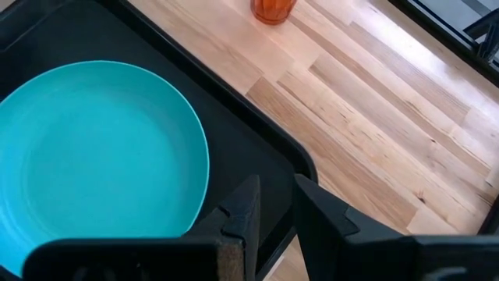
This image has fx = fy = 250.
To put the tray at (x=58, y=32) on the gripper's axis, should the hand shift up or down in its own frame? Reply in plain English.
Move the gripper up.

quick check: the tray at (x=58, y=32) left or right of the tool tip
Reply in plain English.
The tray at (x=58, y=32)? left.

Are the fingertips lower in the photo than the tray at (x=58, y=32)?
Yes.

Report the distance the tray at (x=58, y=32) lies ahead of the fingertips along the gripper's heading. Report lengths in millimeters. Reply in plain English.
About 269mm.

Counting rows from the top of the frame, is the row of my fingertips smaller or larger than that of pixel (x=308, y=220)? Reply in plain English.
The row number is smaller for the fingertips.

